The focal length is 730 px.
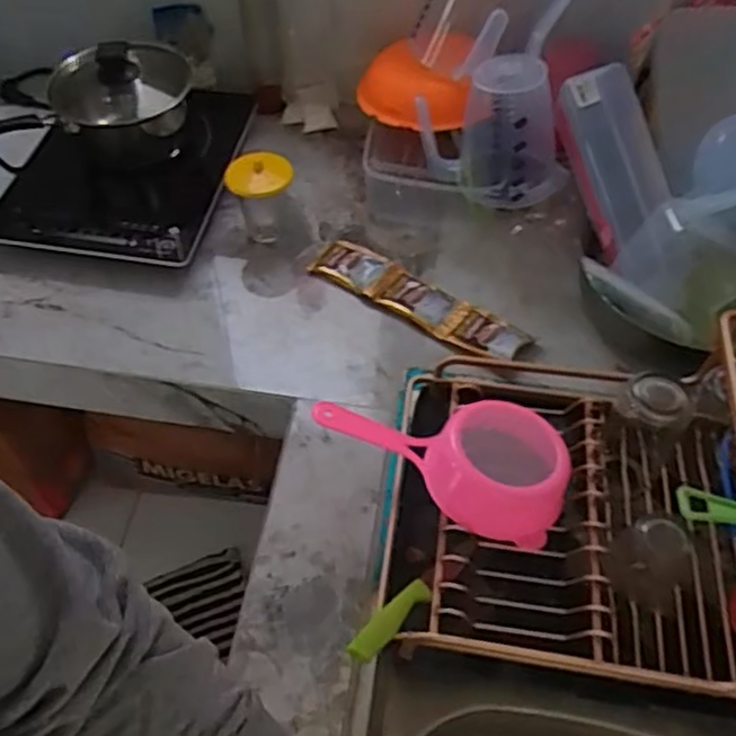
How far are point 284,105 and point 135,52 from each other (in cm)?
23.5

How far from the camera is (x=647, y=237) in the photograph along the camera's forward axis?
767mm

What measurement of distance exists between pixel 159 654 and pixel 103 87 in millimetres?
814

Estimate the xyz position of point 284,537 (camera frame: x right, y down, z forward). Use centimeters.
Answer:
(-8.5, 17.2, 73.7)

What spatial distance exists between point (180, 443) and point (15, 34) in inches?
31.26

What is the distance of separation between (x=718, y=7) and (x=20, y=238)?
88.9 centimetres

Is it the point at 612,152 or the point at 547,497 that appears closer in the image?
the point at 547,497

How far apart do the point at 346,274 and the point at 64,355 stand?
360 mm

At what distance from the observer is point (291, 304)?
0.93 m

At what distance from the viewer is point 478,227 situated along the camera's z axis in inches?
36.69

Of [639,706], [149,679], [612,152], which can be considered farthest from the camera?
[612,152]

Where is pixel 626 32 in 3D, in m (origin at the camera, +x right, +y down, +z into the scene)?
(0.294, -0.384, 0.852)

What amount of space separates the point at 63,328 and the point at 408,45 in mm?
581

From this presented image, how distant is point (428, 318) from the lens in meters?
0.89

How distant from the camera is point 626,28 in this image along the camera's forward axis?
2.782 ft

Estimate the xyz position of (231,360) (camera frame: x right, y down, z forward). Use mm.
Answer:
(-165, -9, 867)

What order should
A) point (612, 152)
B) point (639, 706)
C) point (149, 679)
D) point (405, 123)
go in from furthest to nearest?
point (405, 123)
point (612, 152)
point (639, 706)
point (149, 679)

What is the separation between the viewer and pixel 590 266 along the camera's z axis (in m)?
0.77

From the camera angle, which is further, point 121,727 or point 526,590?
point 526,590

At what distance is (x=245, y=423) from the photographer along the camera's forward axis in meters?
0.88

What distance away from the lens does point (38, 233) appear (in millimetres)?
904

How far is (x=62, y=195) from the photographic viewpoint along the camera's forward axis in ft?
3.61

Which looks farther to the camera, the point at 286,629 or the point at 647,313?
the point at 647,313
